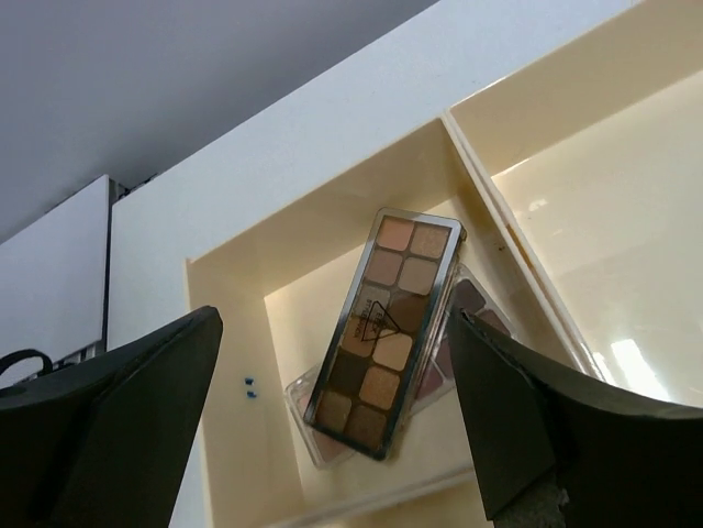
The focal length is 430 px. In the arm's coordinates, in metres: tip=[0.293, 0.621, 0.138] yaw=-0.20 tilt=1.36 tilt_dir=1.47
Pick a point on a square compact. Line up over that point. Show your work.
Square compact: at (389, 323)
Spot straight below the gripper: (410, 369)
Offset right in the picture ≈ -0.010 m
Offset up in the picture ≈ 0.024 m
Picture right, in the arm's axes = (cos(yaw), sin(yaw)) = (cos(-0.20), sin(-0.20)) = (0.980, -0.199)
Picture up, in the arm's axes = (-sin(yaw), cos(yaw)) = (0.199, 0.980)
Move = offset right * picture right + offset up * picture up = -0.010 * (0.980, -0.199) + 0.024 * (0.199, 0.980) = (-0.005, 0.026) m
Goal = tip + move = (0.293, 0.621) + (-0.005, 0.026) = (0.288, 0.647) m
Distance to move = sqrt((-0.005)^2 + 0.026^2) = 0.026 m
Lined up before the move (within 0.02 m)? 0.026 >= 0.02, so no
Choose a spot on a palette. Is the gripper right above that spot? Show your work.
Palette: at (469, 296)
Spot straight below the gripper: (410, 369)
Offset right in the picture ≈ 0.032 m
Offset up in the picture ≈ 0.039 m
Picture right, in the arm's axes = (cos(yaw), sin(yaw)) = (cos(-0.20), sin(-0.20)) = (0.980, -0.199)
Picture up, in the arm's axes = (-sin(yaw), cos(yaw)) = (0.199, 0.980)
Move = offset right * picture right + offset up * picture up = 0.032 * (0.980, -0.199) + 0.039 * (0.199, 0.980) = (0.039, 0.032) m
Goal = tip + move = (0.293, 0.621) + (0.039, 0.032) = (0.332, 0.653) m
Distance to move = sqrt(0.039^2 + 0.032^2) = 0.050 m
Lined up (within 0.02 m)? 0.050 >= 0.02, so no
